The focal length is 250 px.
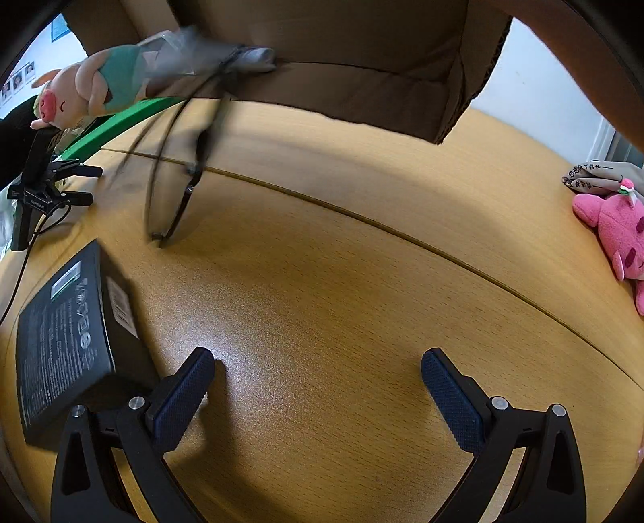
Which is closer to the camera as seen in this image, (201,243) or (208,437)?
(208,437)

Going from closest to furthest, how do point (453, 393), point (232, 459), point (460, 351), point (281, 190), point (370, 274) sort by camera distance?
point (453, 393), point (232, 459), point (460, 351), point (370, 274), point (281, 190)

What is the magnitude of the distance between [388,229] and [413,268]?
4.2cm

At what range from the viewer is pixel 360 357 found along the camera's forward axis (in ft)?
0.446

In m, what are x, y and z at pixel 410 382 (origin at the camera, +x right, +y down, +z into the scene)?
(0.053, 0.061, 0.125)

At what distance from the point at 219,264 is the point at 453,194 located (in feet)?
0.837

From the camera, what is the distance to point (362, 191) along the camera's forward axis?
22.8 centimetres

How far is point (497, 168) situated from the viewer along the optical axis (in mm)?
310

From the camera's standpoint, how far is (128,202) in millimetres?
213

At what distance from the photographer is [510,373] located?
0.409 ft

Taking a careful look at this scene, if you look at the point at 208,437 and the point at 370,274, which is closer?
the point at 208,437

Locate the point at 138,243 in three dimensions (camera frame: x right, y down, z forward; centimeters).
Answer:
(-16.4, -3.0, 18.0)

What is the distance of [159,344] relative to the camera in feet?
0.431

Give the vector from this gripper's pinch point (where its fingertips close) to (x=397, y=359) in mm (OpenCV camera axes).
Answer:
(46, 12, 5)

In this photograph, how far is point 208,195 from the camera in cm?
22.0

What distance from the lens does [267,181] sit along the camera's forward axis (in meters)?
0.236

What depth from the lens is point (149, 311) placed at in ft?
0.475

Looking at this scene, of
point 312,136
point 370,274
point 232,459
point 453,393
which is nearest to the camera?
point 453,393

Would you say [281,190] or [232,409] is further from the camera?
[281,190]

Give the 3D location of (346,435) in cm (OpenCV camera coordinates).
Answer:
(1.5, 8.2, 10.8)

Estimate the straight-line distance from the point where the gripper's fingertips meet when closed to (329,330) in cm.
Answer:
1.8

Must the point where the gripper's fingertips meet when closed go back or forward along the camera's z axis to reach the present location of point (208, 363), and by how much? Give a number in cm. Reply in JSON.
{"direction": "back", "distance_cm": 2.1}

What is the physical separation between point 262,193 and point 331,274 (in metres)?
0.112

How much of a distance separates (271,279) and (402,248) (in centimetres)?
10.5

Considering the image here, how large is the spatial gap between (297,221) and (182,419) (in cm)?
16.4

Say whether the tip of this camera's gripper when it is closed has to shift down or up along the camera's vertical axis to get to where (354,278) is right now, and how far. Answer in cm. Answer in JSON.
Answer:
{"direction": "up", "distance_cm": 3.5}
